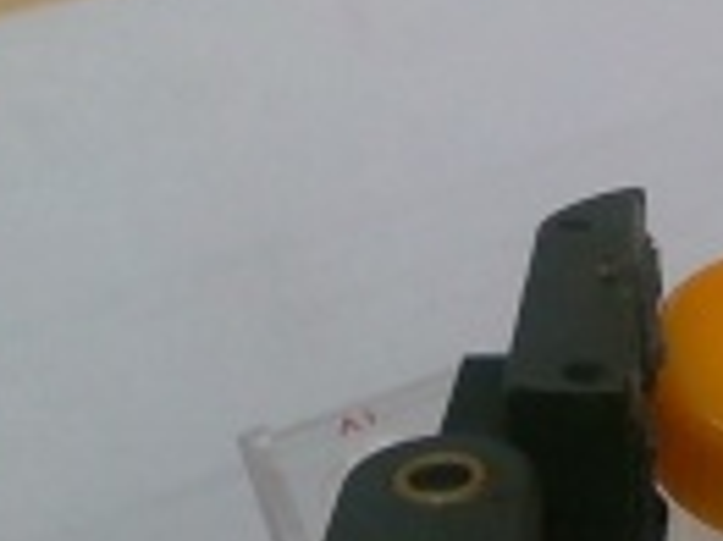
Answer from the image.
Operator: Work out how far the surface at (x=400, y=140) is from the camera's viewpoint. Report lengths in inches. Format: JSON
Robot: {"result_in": 12.4}
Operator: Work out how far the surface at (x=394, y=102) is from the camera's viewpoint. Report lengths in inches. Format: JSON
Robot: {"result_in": 12.8}
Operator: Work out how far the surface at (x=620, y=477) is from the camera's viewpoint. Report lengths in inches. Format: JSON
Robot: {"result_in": 3.0}
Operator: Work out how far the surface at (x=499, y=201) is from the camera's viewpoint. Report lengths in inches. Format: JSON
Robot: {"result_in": 11.6}
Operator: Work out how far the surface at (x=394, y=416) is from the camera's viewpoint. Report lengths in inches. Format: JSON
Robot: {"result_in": 10.2}
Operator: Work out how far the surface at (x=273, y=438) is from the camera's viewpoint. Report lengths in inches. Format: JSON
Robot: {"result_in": 10.2}
